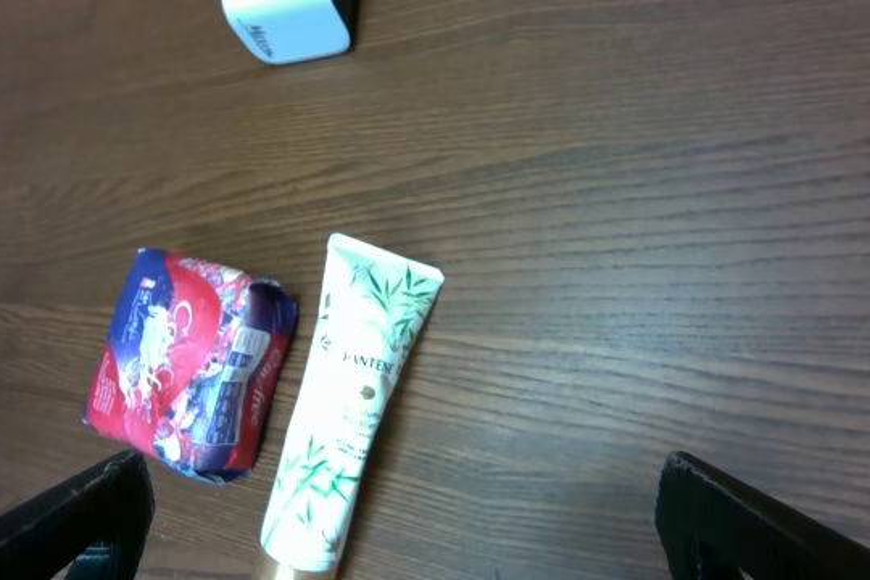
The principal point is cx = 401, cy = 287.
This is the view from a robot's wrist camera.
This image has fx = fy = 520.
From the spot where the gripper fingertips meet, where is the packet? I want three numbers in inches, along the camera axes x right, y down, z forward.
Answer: (-4.8, -0.6, 9.1)
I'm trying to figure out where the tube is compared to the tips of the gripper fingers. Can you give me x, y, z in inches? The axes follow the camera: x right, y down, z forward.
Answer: (-0.5, -1.3, 8.2)
